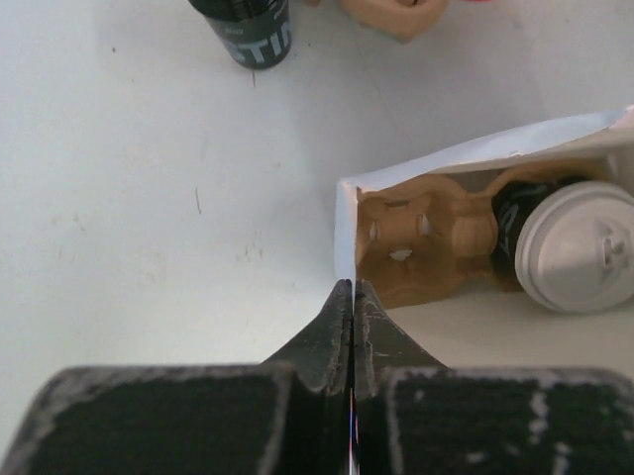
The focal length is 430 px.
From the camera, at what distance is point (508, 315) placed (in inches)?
11.93

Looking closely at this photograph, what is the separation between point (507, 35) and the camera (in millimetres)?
425

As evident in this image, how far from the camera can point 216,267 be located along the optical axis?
15.99 inches

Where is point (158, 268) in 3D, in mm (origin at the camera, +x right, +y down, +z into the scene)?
(-146, 29, 412)

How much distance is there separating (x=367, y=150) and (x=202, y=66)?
0.195 meters

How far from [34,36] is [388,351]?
22.13 inches

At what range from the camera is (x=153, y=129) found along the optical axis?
0.445 m

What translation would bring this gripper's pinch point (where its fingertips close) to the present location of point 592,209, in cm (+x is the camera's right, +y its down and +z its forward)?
(16.2, -3.6, 10.5)

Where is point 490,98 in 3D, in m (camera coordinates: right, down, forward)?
(0.175, -0.140, 0.412)

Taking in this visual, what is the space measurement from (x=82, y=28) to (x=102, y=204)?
0.203m

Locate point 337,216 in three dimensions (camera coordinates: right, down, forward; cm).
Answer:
(2.0, -2.0, 39.6)

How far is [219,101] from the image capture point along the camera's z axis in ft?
1.455

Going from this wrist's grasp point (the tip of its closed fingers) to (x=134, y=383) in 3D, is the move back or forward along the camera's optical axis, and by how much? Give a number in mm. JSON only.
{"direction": "back", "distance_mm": 114}

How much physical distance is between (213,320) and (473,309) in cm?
22.8

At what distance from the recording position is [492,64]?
41.9cm

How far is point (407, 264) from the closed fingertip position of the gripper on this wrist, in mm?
214

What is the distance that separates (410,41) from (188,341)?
1.209ft

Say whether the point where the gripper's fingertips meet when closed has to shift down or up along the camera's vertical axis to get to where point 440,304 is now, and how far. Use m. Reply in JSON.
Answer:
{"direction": "down", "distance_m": 0.036}

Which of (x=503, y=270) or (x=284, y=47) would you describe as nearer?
(x=503, y=270)

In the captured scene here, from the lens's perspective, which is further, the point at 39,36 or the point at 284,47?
the point at 39,36

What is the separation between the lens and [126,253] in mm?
419

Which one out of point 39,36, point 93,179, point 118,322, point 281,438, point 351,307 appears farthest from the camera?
point 39,36

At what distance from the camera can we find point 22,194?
0.444 m

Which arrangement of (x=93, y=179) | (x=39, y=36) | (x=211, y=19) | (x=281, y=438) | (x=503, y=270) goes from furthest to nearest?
(x=39, y=36) > (x=93, y=179) > (x=211, y=19) > (x=503, y=270) > (x=281, y=438)

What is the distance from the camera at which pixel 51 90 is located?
0.467 meters

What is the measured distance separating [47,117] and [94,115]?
0.162 ft

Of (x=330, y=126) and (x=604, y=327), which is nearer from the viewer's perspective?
(x=604, y=327)
